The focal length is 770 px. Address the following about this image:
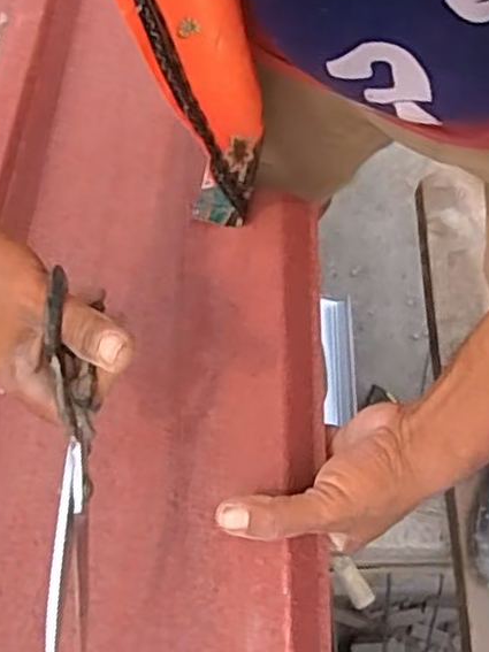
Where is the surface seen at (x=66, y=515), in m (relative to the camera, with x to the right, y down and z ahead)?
(-0.098, 0.105, 0.433)

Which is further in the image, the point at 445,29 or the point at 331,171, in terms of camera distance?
the point at 331,171

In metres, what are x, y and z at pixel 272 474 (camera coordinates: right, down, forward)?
(0.019, 0.098, 0.506)

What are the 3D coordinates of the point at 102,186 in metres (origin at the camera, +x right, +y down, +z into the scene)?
(-0.128, -0.126, 0.718)

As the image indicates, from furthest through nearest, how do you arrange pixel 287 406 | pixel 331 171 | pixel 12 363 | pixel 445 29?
pixel 331 171 > pixel 287 406 > pixel 12 363 > pixel 445 29

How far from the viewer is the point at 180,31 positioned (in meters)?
0.420

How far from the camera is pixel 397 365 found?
5.811 ft

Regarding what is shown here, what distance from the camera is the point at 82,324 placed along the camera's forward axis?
41.2cm

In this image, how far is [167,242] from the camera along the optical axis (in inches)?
26.89

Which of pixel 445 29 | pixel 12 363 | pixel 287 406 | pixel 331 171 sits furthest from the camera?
pixel 331 171

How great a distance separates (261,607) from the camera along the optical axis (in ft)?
1.502

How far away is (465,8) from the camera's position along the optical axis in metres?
0.293

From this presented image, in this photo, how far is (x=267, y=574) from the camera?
46.9cm

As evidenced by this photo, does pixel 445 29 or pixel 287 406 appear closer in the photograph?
pixel 445 29

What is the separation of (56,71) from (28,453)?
434 mm

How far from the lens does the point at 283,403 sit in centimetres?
52.8

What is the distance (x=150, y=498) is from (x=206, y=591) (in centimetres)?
8.1

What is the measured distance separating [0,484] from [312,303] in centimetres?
26.3

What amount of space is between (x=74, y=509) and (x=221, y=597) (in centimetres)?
11.5

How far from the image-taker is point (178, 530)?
1.725 ft

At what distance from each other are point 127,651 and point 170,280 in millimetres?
297

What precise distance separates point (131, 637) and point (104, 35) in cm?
63.5
